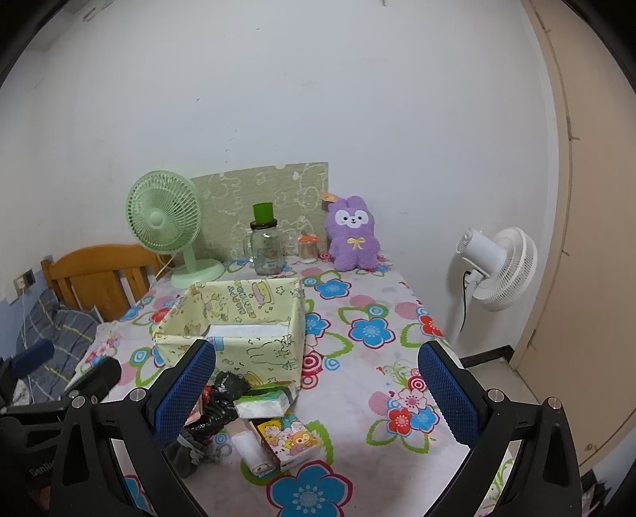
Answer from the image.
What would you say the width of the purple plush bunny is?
11.8 cm.
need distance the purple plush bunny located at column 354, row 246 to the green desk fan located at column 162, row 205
48.7 cm.
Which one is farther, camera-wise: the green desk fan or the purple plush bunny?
The purple plush bunny.
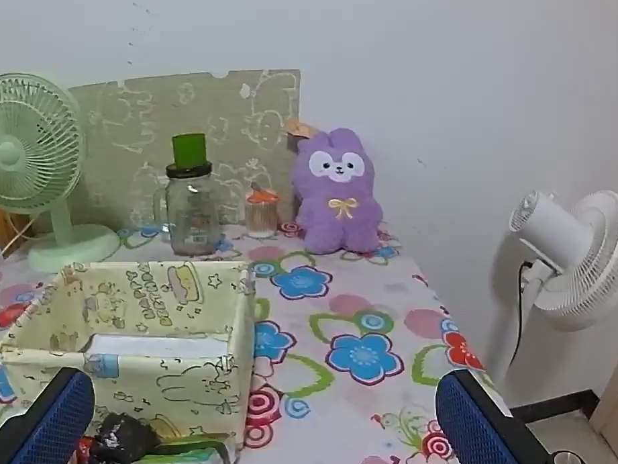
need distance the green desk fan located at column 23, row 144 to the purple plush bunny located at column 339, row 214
47.8 cm.
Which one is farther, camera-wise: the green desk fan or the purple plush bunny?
The purple plush bunny.
